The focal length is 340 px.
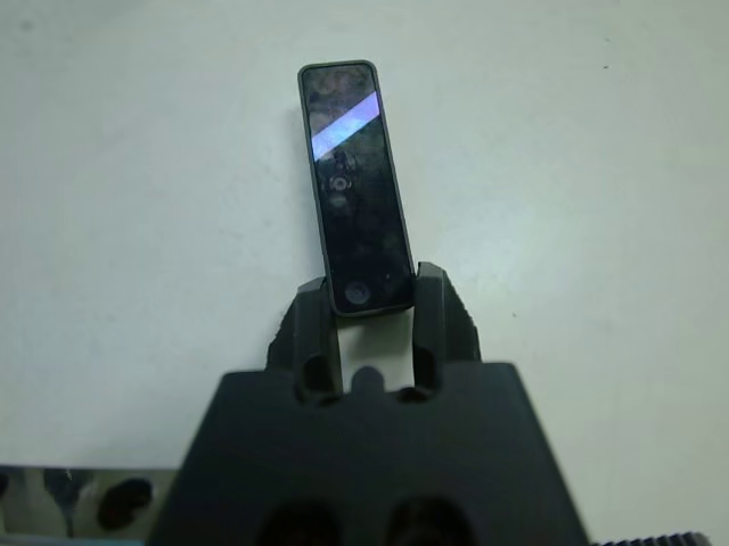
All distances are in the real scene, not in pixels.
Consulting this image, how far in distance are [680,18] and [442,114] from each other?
143 millimetres

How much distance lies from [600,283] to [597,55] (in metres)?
0.10

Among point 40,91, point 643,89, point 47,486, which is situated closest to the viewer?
point 47,486

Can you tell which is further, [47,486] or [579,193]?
[579,193]

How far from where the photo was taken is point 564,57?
145 millimetres

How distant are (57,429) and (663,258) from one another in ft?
0.71

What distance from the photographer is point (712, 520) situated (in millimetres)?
111

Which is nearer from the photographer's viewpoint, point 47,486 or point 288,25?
point 47,486

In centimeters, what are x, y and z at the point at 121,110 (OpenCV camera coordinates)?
(-9.3, -6.6, 12.1)

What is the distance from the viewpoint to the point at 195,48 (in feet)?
0.42

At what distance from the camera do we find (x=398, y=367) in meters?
0.11

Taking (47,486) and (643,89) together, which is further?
(643,89)

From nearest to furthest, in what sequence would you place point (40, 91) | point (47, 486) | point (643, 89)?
point (47, 486) → point (40, 91) → point (643, 89)

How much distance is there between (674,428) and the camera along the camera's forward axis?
117 millimetres

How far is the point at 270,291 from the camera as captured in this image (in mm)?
114

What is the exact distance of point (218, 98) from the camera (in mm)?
126

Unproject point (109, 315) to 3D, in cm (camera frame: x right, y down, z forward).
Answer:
(-8.6, 0.8, 10.8)

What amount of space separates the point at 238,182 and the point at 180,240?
2.8 cm

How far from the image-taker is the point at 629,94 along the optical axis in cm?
14.4

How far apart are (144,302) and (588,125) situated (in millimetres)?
181

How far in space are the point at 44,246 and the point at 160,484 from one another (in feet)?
0.28

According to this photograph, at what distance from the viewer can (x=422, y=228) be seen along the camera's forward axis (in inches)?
4.86

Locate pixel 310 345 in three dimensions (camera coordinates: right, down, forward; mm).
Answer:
(-15, 13, 79)
